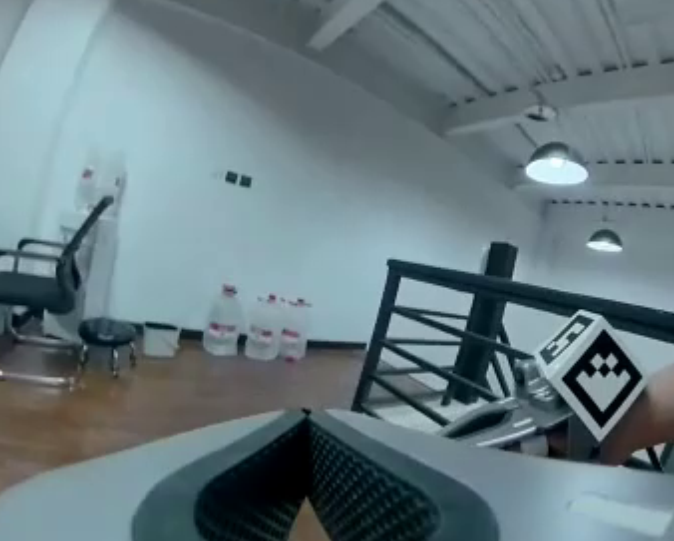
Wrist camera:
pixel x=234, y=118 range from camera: 155.4 cm.
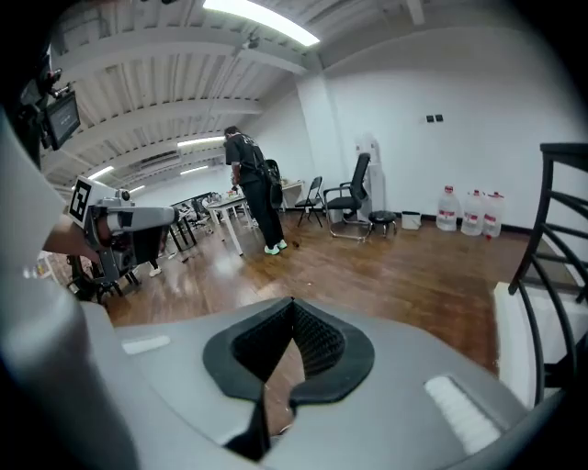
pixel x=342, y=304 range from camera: 66.1 cm.
